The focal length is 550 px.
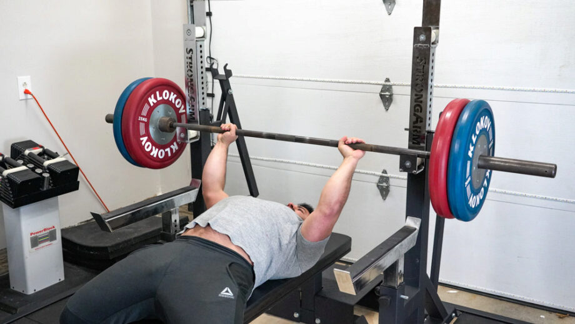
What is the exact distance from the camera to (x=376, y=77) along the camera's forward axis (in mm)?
3049

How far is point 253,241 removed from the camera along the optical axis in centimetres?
205

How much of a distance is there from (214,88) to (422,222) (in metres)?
2.02

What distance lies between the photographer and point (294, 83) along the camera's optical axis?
337cm

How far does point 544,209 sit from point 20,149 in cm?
276

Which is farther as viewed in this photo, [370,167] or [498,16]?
[370,167]

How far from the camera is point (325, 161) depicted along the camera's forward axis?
11.0 feet

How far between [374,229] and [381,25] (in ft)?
3.82

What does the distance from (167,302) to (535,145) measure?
1932 mm

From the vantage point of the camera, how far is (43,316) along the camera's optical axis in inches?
98.7

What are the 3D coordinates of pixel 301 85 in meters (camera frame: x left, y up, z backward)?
(-0.08, 0.46, -3.34)

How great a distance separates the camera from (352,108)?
3.16 metres

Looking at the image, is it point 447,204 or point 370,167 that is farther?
point 370,167

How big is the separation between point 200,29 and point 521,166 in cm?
154

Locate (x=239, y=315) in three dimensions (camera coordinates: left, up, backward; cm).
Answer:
(16, -49, -178)

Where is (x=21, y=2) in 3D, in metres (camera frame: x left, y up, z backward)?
(1.53, 0.92, -3.19)

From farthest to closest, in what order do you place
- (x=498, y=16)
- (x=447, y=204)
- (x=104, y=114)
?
(x=104, y=114)
(x=498, y=16)
(x=447, y=204)

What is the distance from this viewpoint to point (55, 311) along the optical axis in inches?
100

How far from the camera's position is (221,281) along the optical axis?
71.9 inches

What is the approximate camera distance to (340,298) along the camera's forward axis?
253 cm

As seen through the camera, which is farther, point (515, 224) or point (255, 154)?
point (255, 154)

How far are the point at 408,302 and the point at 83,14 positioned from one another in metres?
2.72

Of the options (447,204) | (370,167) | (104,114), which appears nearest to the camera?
(447,204)
